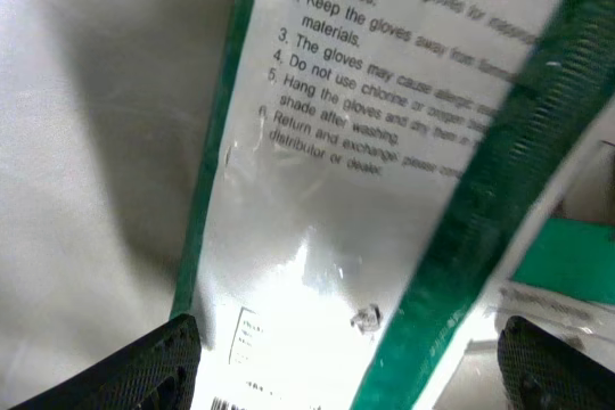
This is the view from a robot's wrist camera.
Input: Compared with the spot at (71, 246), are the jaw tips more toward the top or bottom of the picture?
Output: Bottom.
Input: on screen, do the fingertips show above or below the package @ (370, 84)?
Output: Below.
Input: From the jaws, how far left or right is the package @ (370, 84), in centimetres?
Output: Right 0.6 cm.
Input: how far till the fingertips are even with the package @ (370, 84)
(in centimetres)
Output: 1.0 cm.
